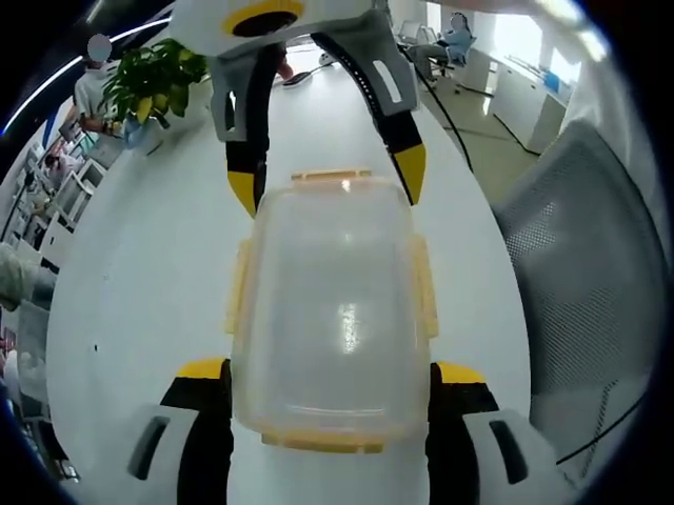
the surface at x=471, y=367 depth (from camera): 0.156 metres
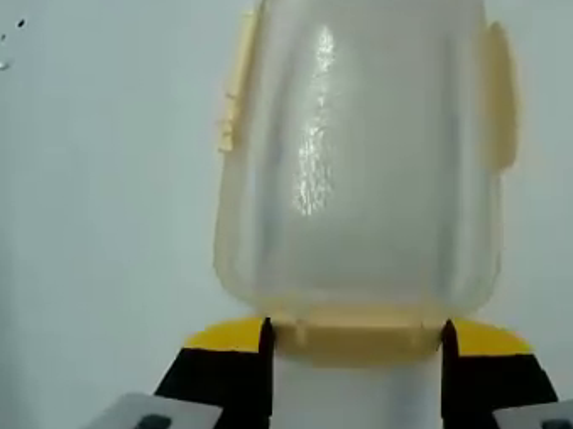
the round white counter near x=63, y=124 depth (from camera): 0.253 metres
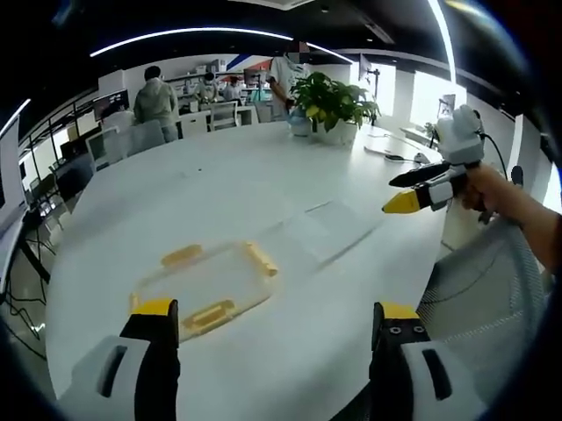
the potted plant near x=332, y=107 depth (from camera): 0.656 metres
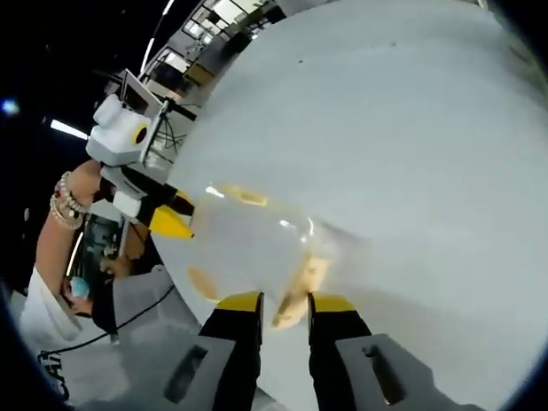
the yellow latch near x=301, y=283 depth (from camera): 0.118 metres
